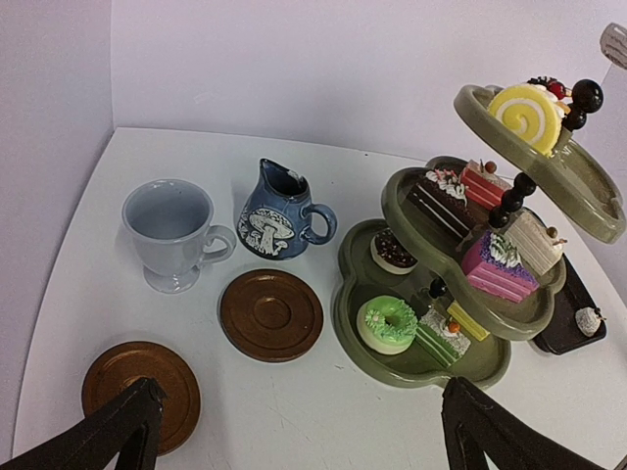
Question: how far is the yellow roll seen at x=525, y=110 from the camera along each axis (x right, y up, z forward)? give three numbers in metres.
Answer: (0.174, 0.093, 0.209)

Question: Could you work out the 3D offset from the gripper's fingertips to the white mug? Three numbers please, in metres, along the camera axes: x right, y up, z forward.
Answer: (-0.141, 0.069, 0.235)

